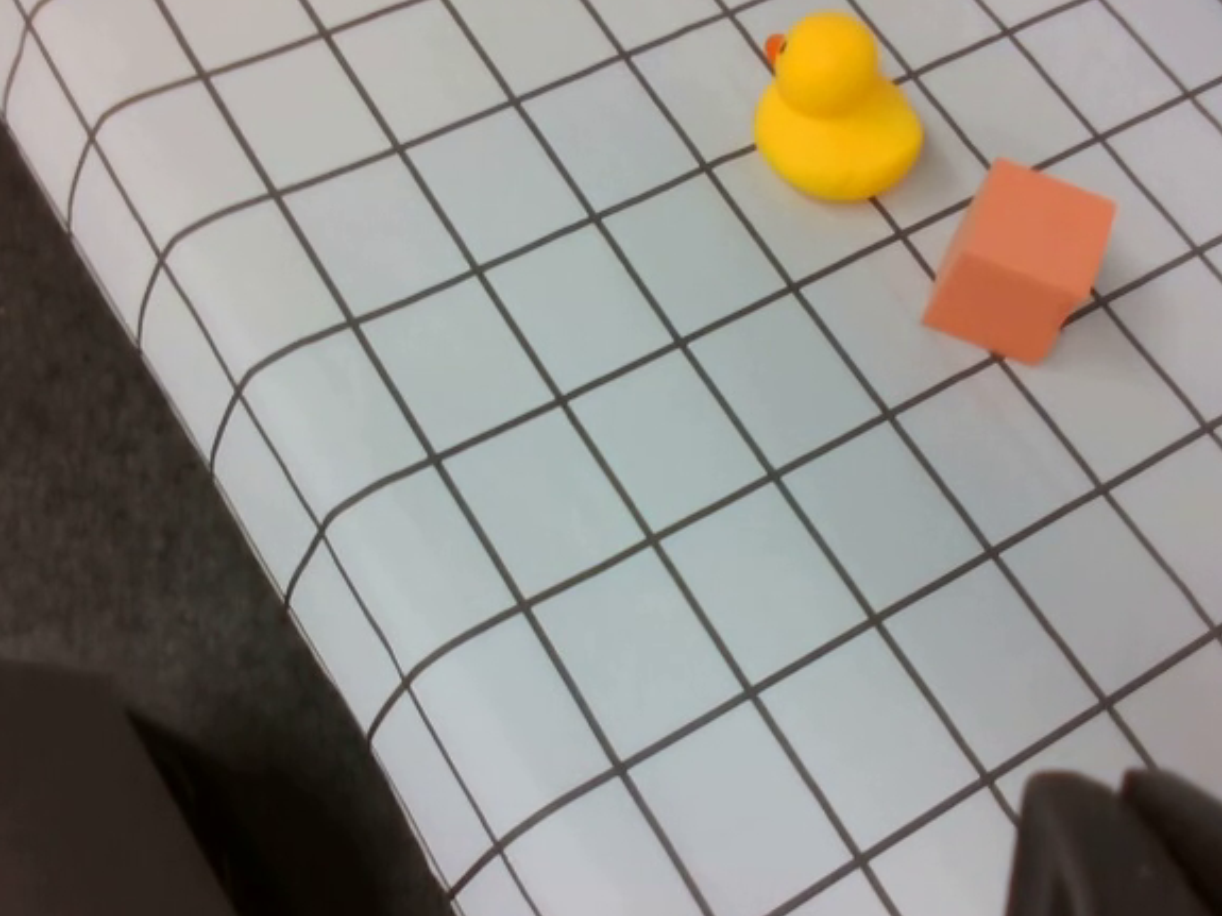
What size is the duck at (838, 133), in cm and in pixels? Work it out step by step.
Real size ≈ 5.5 cm
Opposite edges: (784, 36), (873, 196)
Size in the image = √((873 − 784)² + (196 − 36)²) = 183 px
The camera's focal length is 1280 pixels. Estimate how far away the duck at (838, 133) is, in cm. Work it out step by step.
Depth = focal length × real size ÷ size in the image = 1280 × 5.5 ÷ 183 = 38.5 cm
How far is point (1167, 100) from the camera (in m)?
0.427
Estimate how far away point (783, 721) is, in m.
0.336
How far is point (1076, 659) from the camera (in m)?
0.348
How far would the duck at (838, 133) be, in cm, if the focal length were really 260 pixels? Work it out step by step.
Depth = focal length × real size ÷ size in the image = 260 × 5.5 ÷ 183 = 7.8 cm
